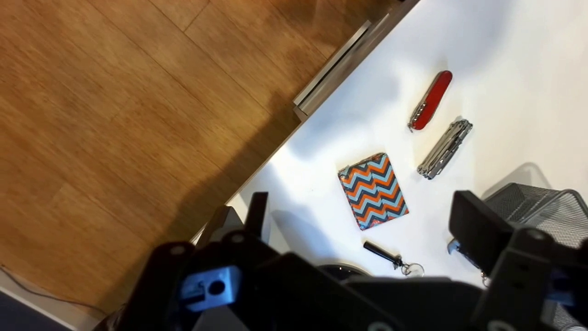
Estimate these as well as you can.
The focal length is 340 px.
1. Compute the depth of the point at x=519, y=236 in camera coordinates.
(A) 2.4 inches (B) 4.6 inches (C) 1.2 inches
(B)
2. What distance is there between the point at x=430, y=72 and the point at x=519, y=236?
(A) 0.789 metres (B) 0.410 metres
(B)
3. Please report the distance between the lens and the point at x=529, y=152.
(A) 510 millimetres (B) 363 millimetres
(A)
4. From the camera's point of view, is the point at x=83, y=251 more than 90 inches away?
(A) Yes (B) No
(B)
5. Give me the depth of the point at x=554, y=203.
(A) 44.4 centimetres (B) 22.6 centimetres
(A)
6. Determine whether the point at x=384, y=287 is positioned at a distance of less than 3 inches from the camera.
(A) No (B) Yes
(A)
